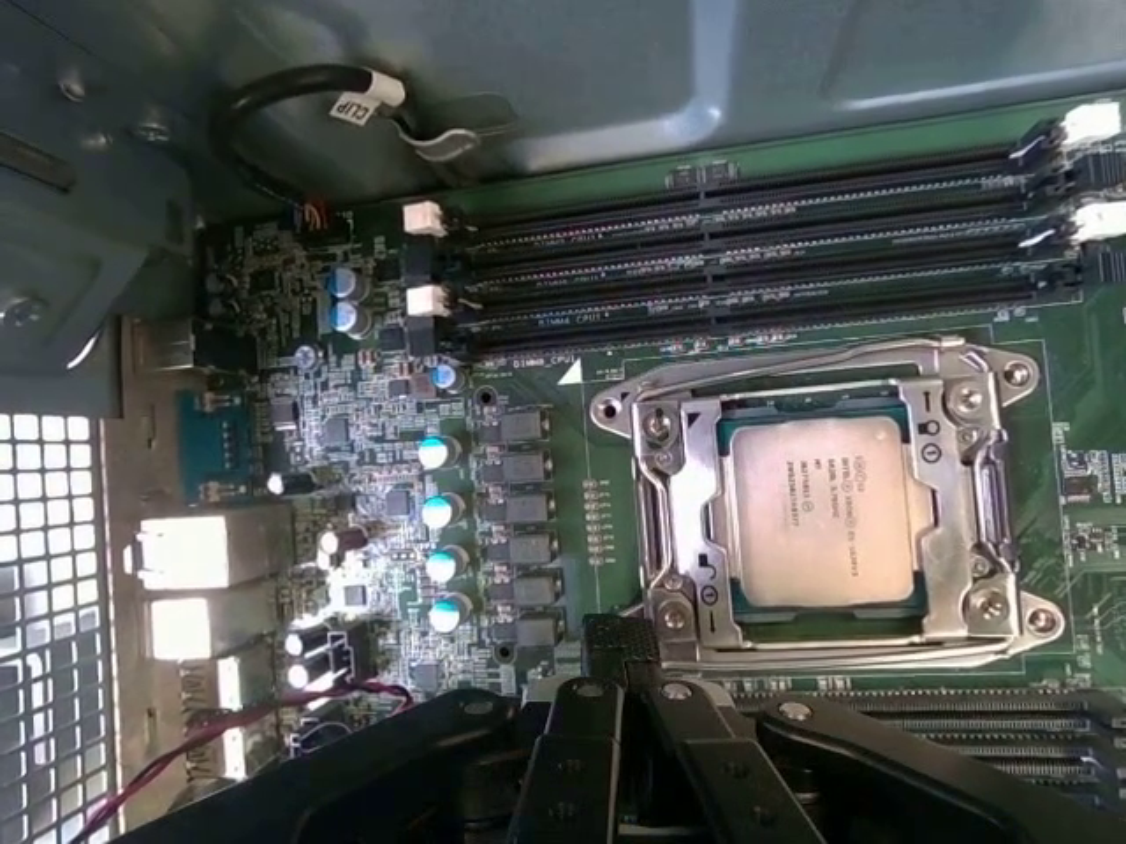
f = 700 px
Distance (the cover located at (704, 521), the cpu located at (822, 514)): 3 cm
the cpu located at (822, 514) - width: 4 cm
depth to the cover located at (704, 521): 16 cm
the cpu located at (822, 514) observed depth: 16 cm
